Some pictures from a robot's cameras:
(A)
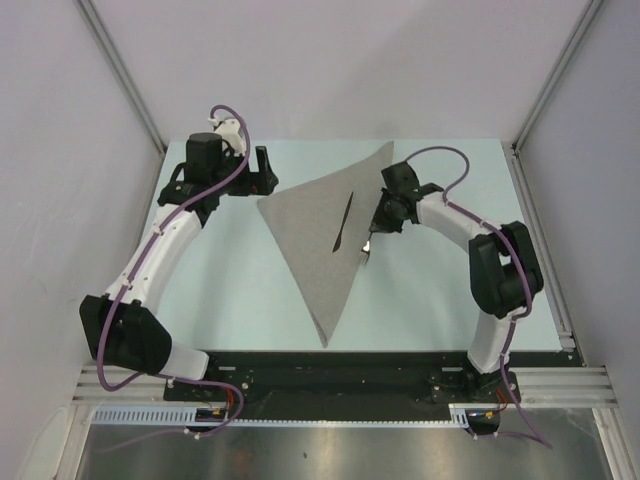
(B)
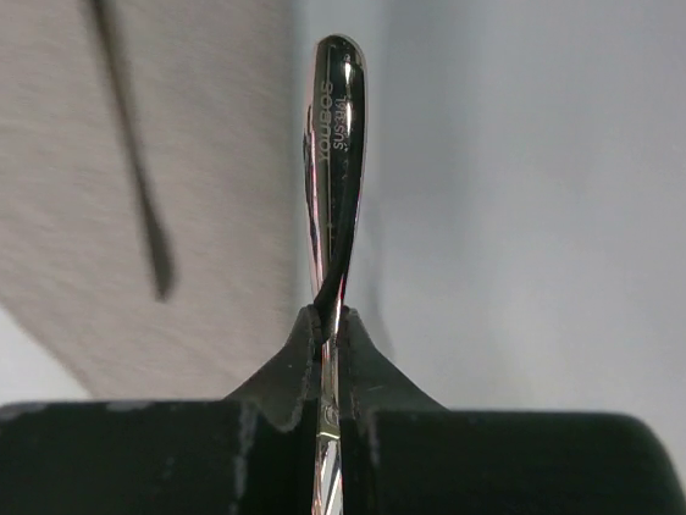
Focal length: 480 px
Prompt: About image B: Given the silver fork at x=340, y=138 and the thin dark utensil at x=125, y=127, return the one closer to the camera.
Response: The silver fork

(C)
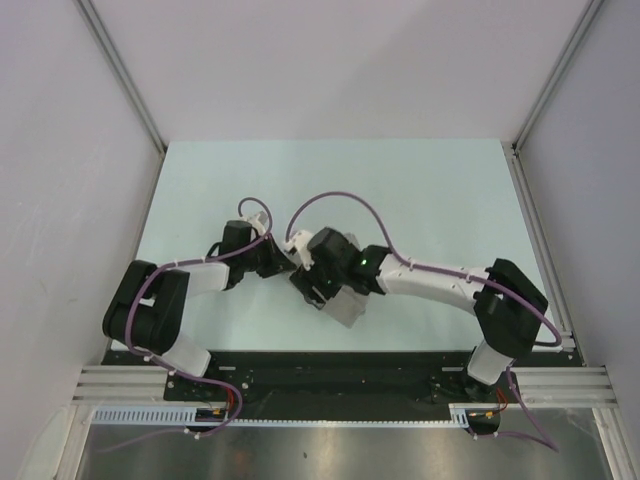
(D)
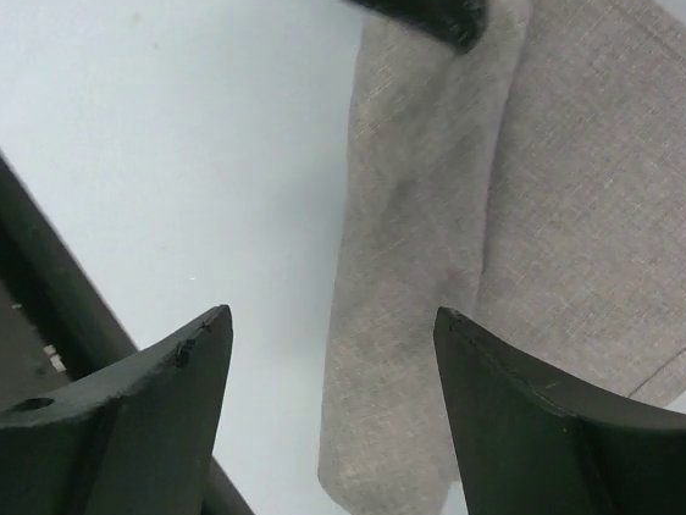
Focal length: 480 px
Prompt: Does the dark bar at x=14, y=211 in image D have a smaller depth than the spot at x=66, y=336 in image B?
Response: Yes

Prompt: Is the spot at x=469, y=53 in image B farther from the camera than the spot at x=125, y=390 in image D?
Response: Yes

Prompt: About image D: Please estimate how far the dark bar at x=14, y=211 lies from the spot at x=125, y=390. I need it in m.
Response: ~0.223 metres

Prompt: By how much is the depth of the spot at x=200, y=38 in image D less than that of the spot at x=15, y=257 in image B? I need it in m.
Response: 0.052 metres

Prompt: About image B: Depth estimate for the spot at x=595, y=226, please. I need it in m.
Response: ~0.156 metres

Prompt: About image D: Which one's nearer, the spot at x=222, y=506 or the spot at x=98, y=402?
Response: The spot at x=98, y=402

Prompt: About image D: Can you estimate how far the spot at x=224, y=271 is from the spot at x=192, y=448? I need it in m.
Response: ~0.142 metres

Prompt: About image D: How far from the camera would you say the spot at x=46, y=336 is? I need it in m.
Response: ~0.259 metres

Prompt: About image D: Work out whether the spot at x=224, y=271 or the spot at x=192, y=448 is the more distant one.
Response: The spot at x=224, y=271

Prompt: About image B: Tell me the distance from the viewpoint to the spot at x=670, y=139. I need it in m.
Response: ~0.138 metres

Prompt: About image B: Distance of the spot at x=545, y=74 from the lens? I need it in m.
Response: ~0.141 metres

